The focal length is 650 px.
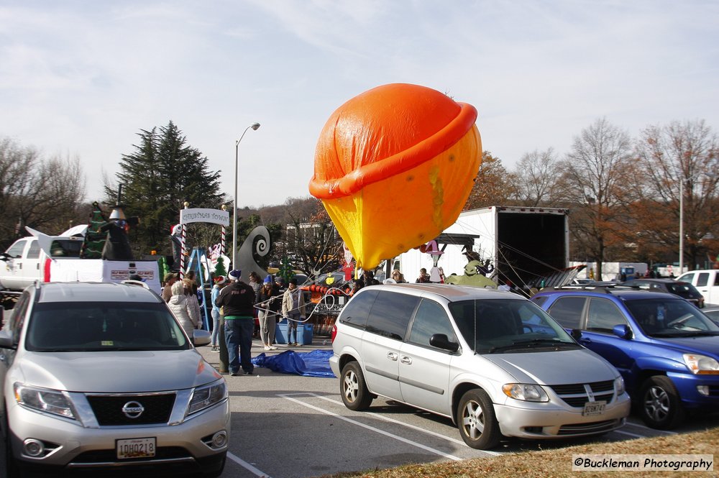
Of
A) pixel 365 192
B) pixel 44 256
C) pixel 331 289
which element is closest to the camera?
pixel 365 192

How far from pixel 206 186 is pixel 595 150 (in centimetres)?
3269

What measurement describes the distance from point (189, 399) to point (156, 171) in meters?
53.4

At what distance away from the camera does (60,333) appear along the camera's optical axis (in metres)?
6.46

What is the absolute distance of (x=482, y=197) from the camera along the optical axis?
4756 cm

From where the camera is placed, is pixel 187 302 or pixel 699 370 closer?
pixel 699 370

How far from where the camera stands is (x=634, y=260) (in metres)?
63.8

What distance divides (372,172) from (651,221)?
32706 mm

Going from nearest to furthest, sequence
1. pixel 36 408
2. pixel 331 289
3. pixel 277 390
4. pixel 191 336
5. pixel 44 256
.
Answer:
pixel 36 408
pixel 191 336
pixel 277 390
pixel 331 289
pixel 44 256

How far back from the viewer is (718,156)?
40.5m

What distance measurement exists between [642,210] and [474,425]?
37.9 metres

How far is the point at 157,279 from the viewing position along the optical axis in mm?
17438

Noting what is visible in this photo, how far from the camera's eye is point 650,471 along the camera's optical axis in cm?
559

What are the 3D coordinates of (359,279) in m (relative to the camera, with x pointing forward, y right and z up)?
(16.69, 0.01, -1.05)

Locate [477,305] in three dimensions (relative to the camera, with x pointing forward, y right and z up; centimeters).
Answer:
(819, 147, -84)

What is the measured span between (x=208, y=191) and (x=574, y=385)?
5348cm

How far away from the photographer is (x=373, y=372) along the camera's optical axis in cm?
886

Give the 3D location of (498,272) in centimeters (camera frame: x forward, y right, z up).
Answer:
(2000, 426, -101)

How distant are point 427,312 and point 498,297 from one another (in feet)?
3.08

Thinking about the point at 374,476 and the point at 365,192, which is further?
the point at 365,192

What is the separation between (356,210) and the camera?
47.3ft

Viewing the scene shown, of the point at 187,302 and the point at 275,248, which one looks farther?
the point at 275,248

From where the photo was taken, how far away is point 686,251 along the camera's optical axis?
40.4 meters
